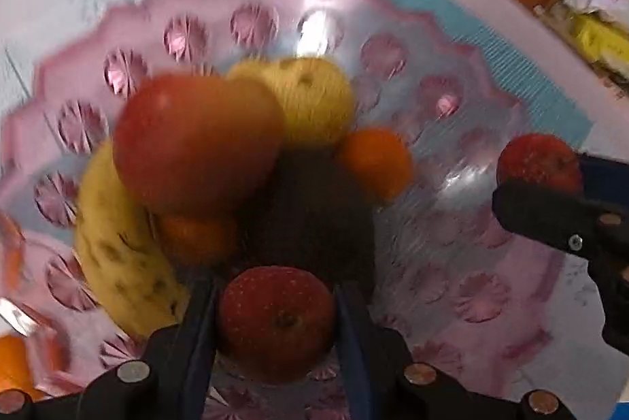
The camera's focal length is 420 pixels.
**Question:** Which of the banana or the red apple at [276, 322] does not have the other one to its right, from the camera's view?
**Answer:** the red apple

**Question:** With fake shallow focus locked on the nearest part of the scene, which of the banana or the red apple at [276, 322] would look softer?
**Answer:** the banana

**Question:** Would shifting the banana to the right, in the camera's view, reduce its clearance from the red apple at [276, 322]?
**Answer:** yes

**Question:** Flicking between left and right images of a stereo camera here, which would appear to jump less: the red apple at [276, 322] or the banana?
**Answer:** the banana

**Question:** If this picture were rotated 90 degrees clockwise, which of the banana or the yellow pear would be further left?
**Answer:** the banana

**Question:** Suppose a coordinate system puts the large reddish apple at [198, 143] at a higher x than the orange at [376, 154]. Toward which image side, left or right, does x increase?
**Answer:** left

